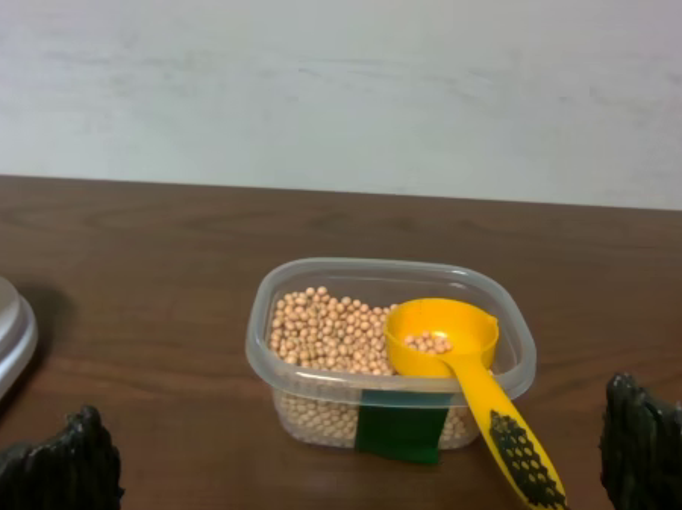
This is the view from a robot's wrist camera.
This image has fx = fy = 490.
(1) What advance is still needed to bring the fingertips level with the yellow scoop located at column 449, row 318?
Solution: 195 millimeters.
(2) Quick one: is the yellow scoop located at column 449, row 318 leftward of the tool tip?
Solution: Nope.
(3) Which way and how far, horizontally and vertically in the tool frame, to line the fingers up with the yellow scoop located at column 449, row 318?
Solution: Right by 65 millimeters, then down by 84 millimeters.
